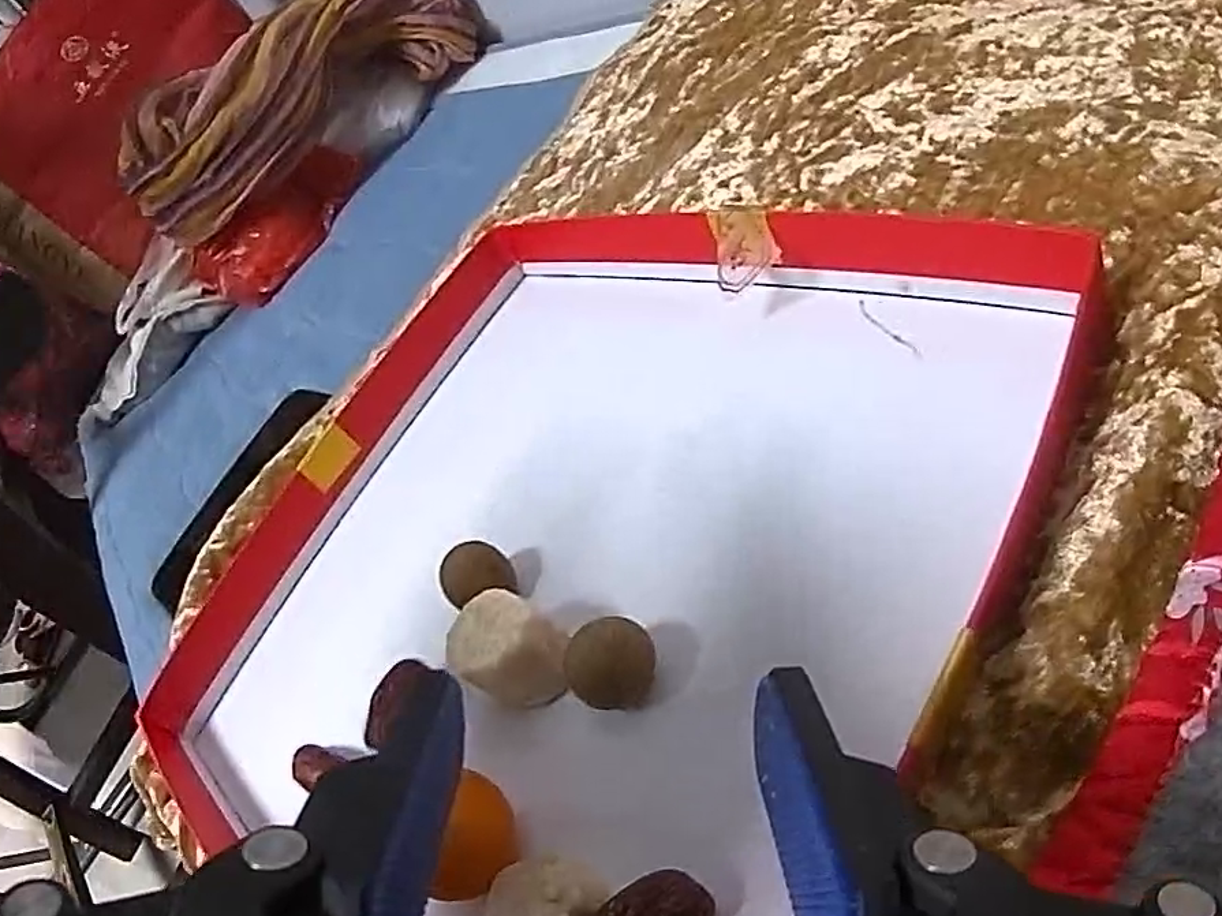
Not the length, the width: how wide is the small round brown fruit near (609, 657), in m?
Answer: Just about 0.022 m.
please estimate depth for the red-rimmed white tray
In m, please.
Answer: Roughly 0.222 m.
